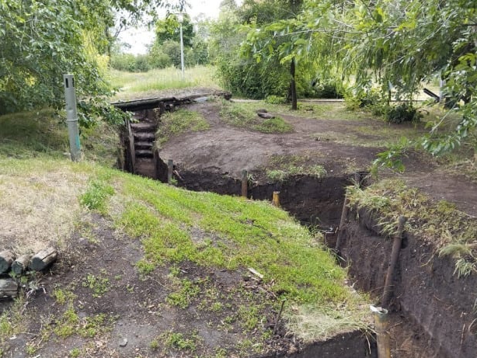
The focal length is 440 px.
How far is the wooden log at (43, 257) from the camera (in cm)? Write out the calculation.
Edge pixels: (29, 268), (57, 250)
Real span ≈ 33.9 cm
Span in pixels = sqrt((57 - 29)^2 + (268 - 250)^2) = 33 px
Distance from the camera = focal length * real span / span in pixels = 440 * 33.9 / 33 = 452.0 cm
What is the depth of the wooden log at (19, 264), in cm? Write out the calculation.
Edge pixels: (21, 255), (21, 274)
Real span ≈ 19.7 cm
Span in pixels = 274 - 255 = 19 px
Distance from the camera = focal length * real span / span in pixels = 440 * 19.7 / 19 = 456.2 cm
